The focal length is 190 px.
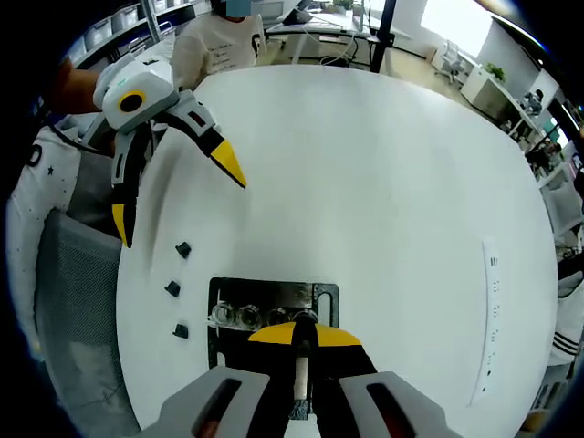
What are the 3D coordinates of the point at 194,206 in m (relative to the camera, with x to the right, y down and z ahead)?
(-0.138, -0.032, 0.227)

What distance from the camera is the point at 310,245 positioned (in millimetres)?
211

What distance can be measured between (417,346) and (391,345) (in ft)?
0.130

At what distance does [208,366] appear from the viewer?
0.164 meters

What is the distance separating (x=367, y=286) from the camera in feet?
0.645

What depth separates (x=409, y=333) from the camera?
17.7 cm

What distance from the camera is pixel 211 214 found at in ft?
0.733

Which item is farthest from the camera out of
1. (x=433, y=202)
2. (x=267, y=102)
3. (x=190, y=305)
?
(x=267, y=102)

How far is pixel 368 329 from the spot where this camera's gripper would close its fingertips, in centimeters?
10.0

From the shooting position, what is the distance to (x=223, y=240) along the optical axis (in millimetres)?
213

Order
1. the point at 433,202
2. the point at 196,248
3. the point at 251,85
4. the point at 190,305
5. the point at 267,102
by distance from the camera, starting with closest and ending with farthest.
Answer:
the point at 190,305
the point at 196,248
the point at 433,202
the point at 267,102
the point at 251,85

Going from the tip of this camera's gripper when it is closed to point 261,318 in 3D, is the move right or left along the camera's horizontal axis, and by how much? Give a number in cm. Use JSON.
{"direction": "left", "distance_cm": 3.4}

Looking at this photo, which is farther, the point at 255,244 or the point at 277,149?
the point at 277,149

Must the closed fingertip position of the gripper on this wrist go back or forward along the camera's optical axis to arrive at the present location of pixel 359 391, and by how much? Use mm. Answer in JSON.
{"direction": "back", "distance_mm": 79}

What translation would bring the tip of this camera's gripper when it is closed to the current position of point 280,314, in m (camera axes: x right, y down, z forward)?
(-0.019, 0.004, 0.018)

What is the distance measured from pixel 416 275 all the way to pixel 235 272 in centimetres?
21.1

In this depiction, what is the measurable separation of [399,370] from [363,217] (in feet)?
0.640

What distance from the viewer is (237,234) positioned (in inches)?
8.47

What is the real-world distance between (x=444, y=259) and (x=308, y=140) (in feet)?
0.831

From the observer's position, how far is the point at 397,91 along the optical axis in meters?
0.327

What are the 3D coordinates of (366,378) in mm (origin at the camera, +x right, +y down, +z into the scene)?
(24, 54, 53)

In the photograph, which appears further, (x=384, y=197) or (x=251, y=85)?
(x=251, y=85)

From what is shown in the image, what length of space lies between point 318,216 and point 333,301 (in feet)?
0.316

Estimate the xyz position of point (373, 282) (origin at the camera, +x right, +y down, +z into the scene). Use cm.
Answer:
(8.1, 5.6, 19.8)

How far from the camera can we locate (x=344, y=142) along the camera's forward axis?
0.260 m

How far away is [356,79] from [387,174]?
0.945ft
